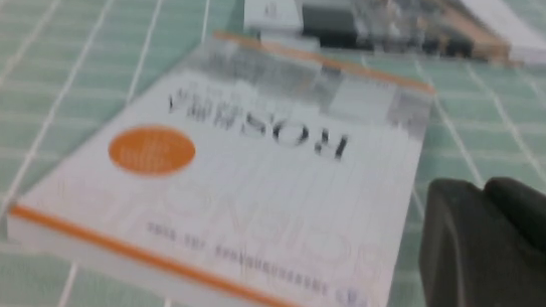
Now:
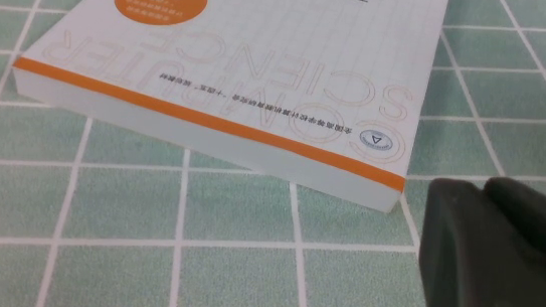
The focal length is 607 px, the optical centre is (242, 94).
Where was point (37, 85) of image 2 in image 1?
[28, 231]
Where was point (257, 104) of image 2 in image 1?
[239, 257]
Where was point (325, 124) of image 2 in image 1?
[303, 280]
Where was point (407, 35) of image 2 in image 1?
[381, 194]
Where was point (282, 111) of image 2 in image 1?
[262, 265]
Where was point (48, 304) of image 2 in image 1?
out of view
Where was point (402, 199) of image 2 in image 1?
out of view
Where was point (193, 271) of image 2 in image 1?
out of view
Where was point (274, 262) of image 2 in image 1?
out of view
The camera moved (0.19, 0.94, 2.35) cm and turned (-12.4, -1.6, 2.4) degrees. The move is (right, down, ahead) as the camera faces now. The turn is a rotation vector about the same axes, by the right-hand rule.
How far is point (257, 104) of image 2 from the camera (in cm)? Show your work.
In image 1: (239, 257)
Lens distortion: small
Corrected for the turn = (239, 257) rotated by (12.4, 1.6, -2.4) degrees = (260, 122)
Parallax in y = 122 - 104 = 18 px
Pixels from centre = 122 - 94 = 28 px
Depth = (focal length · move down - pixels from centre · move ahead) / parallax = (607 · 0.94 - 28 · 2.35) / 18 = (570.58 - 65.8) / 18 = 504.78 / 18 = 28.0 cm
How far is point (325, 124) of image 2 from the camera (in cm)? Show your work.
In image 1: (303, 280)
Lens distortion: small
Corrected for the turn = (303, 280) rotated by (12.4, 1.6, -2.4) degrees = (322, 141)
Parallax in y = 141 - 124 = 17 px
Pixels from centre = 141 - 94 = 47 px
Depth = (focal length · move down - pixels from centre · move ahead) / parallax = (607 · 0.94 - 47 · 2.35) / 17 = (570.58 - 110.45) / 17 = 460.13 / 17 = 27.1 cm
